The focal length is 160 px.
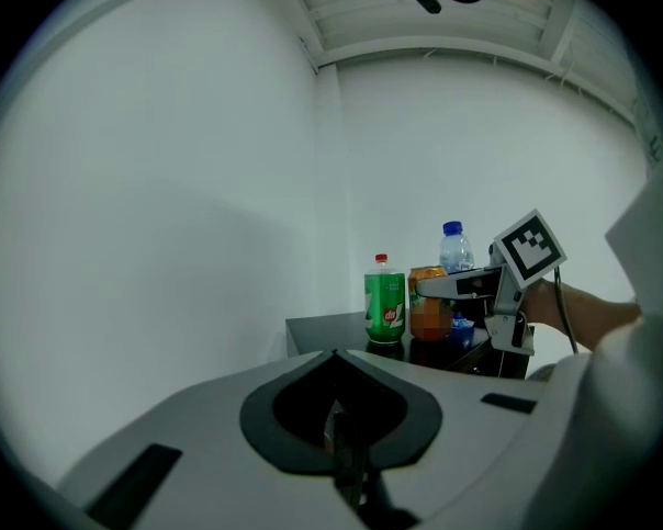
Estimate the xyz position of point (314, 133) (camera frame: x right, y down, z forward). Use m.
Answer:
(-0.090, -0.718, 0.760)

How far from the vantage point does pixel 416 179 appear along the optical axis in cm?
65.3

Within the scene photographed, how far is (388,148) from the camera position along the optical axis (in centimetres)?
69.5

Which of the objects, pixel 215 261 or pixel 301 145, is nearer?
pixel 215 261

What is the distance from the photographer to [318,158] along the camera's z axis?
759 millimetres

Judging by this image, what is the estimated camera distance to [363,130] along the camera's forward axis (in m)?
0.73

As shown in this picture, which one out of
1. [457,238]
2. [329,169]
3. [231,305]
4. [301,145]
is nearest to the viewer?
[457,238]

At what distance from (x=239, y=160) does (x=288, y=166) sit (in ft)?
0.78

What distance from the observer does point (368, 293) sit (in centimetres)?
25.3

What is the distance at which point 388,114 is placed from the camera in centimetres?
69.8

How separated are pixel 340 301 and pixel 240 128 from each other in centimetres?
68.4

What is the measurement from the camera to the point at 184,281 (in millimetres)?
233

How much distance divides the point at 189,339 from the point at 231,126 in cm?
48.4

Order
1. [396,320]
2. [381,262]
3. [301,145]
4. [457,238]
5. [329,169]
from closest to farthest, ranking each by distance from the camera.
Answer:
1. [396,320]
2. [457,238]
3. [381,262]
4. [301,145]
5. [329,169]

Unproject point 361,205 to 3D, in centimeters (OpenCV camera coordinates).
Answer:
(13.8, -27.0, 72.4)

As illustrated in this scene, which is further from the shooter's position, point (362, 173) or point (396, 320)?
point (362, 173)

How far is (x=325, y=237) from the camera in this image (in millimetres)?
722

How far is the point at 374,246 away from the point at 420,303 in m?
0.50

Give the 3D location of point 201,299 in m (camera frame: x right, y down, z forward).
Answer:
(-0.245, 0.065, 0.261)

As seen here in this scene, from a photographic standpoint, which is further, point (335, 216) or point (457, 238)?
point (335, 216)

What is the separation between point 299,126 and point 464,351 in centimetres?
92.6

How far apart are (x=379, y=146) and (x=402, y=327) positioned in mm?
844

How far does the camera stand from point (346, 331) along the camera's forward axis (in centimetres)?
31.4
